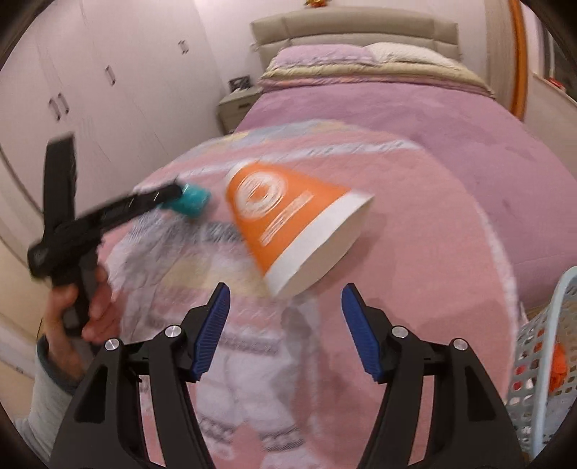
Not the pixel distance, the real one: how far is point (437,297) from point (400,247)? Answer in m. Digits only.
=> 0.053
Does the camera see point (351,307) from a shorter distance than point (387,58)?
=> yep
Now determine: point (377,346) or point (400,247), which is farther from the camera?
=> point (400,247)
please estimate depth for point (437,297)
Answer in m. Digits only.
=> 0.134
